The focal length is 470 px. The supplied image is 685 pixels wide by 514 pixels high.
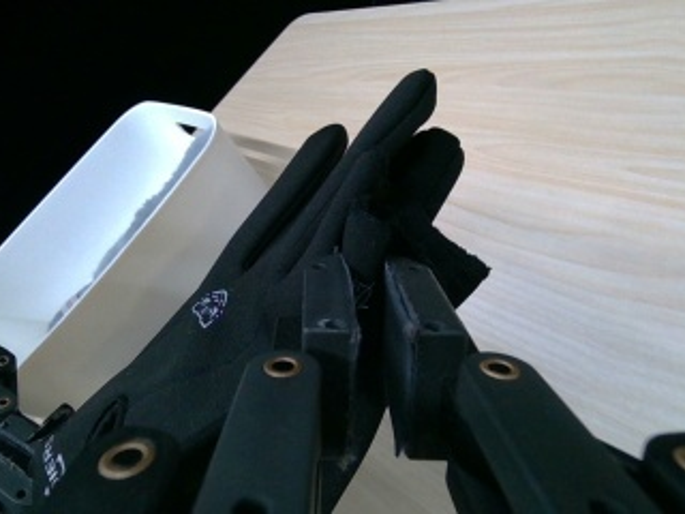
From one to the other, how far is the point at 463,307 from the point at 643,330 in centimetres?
8.9

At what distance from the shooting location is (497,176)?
32.5 cm

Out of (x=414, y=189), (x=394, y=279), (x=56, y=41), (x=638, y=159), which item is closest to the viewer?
(x=394, y=279)

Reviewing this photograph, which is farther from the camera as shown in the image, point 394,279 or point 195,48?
point 195,48

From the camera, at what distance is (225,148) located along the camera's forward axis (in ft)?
1.182

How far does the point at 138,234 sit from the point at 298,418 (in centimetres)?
29.8

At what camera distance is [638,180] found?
0.904 ft

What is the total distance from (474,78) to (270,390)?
0.390m

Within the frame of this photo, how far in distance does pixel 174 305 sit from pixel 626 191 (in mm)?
323

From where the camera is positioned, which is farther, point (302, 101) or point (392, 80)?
point (302, 101)

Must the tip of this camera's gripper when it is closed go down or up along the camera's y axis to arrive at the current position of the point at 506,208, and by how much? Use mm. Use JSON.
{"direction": "up", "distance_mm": 38}

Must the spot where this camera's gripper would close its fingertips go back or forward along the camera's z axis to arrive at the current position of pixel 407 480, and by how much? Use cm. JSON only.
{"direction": "forward", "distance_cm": 12.9}

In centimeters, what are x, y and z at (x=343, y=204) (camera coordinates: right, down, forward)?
(0.0, -1.5, 12.9)

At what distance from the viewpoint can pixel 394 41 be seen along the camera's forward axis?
19.25 inches

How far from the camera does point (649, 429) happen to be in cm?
20.8

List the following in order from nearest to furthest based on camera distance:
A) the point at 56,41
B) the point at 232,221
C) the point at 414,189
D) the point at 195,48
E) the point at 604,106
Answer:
the point at 414,189
the point at 604,106
the point at 232,221
the point at 56,41
the point at 195,48

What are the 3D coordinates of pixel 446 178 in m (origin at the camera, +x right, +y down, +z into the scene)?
(0.032, -0.025, 0.149)

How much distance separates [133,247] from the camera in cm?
32.1

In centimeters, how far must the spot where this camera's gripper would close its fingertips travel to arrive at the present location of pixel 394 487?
17.4

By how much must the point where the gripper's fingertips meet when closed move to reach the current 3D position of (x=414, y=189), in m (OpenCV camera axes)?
(0.019, -0.027, 0.026)

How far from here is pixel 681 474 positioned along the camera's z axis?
0.176ft

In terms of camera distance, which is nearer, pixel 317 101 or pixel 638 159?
pixel 638 159

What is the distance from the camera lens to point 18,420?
17.8cm

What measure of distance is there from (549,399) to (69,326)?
326mm

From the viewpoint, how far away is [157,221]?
329 millimetres

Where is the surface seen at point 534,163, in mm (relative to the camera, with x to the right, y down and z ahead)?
(127, -62, 317)

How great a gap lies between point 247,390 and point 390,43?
49.6 centimetres
